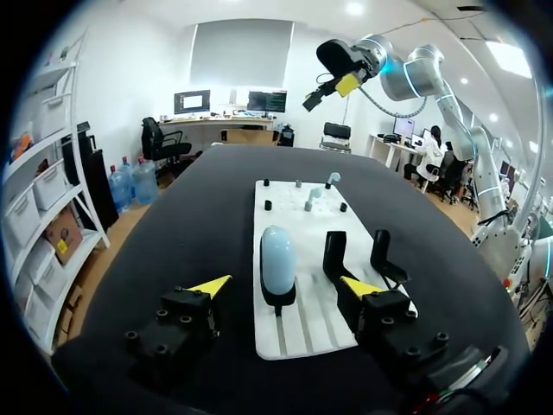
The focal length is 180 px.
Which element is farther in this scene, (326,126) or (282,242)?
(326,126)

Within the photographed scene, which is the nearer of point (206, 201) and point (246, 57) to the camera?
point (206, 201)

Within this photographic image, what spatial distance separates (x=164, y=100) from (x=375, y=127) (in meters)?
3.38

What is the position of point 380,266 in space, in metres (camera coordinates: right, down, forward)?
(0.103, 0.060, 0.170)

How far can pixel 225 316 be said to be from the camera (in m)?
0.13

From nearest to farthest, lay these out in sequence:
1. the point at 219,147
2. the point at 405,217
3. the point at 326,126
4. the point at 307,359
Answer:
1. the point at 307,359
2. the point at 405,217
3. the point at 219,147
4. the point at 326,126

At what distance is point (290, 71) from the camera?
6.931 feet

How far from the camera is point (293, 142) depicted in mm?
2419

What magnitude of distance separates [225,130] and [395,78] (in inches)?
50.52

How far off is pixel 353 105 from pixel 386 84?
8.320 ft

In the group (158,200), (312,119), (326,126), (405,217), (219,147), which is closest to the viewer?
(158,200)

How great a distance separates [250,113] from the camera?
7.308 feet

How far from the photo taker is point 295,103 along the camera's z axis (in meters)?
2.37

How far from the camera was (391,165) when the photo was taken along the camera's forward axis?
8.986 ft

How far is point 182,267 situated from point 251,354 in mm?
116

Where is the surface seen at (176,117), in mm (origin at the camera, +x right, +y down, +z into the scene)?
(-1612, -1396, 2093)

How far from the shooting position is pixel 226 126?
2369 millimetres

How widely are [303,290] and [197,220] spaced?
17.5 centimetres

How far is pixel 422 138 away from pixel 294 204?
3.28 metres

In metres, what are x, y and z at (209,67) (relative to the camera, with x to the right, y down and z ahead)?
(-1.147, -2.172, 1.946)

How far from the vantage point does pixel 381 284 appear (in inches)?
6.40

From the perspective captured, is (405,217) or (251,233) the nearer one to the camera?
(251,233)

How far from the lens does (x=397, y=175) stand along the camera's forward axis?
0.56 m
